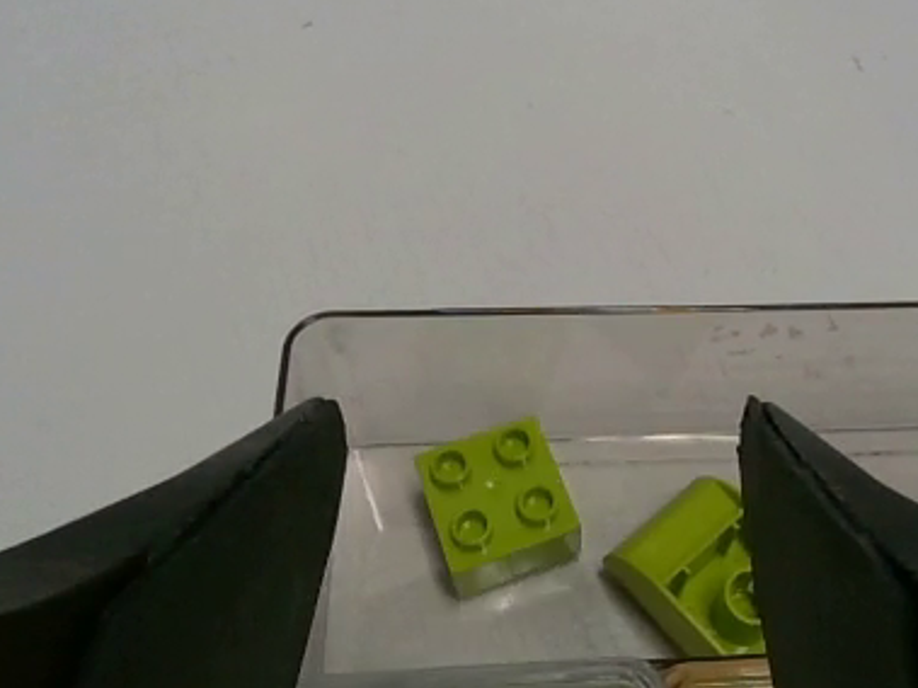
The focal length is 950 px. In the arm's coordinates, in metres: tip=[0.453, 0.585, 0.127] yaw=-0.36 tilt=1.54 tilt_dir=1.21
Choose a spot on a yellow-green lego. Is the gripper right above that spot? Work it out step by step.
Yellow-green lego: at (500, 509)
Going straight down, the gripper lands at: (527, 636)
Error right in the image ≈ -0.008 m
Error up in the image ≈ 0.022 m
Image right, in the arm's axes = (cos(yaw), sin(yaw)) = (cos(-0.36), sin(-0.36)) = (0.936, -0.352)
Image up, in the arm's axes = (-sin(yaw), cos(yaw)) = (0.352, 0.936)
Move = error right × image right + error up × image up = -0.008 × (0.936, -0.352) + 0.022 × (0.352, 0.936) = (0.000, 0.023) m
New position = tip + move = (0.453, 0.585) + (0.000, 0.023) = (0.453, 0.608) m
Distance to move = √(0.000² + 0.023²) = 0.023 m
Lined up (within 0.02 m)? 0.023 ≥ 0.02, so no
